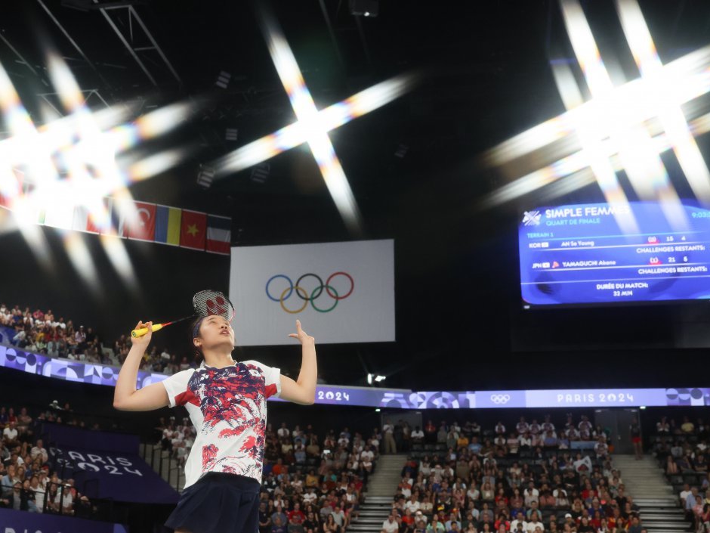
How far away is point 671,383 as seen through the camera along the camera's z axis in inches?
1202

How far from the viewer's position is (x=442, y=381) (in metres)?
32.5

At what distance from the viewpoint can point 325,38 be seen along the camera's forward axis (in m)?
21.7

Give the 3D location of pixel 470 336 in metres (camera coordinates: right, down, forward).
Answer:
(4.23, 2.57, 32.37)

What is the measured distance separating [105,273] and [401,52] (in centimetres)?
1554

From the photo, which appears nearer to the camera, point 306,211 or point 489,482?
point 489,482

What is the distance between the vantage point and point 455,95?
24.8m

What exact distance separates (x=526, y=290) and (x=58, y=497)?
14.6 metres

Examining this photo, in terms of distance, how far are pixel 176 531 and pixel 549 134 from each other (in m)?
24.2

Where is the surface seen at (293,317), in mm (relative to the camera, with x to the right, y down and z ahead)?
(-2073, 1703, 29660)

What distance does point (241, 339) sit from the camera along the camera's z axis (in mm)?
30082

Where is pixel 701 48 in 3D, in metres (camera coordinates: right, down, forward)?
(8.34, -5.26, 21.49)

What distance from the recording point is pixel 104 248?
32305 millimetres

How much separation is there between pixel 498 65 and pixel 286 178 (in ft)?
36.8

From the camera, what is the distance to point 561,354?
31606 mm

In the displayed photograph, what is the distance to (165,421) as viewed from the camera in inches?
1195

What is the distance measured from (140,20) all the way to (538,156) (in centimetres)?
1334

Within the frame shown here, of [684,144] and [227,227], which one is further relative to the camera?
[227,227]

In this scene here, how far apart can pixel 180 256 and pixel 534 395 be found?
14283 mm

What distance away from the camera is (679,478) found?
25671 millimetres
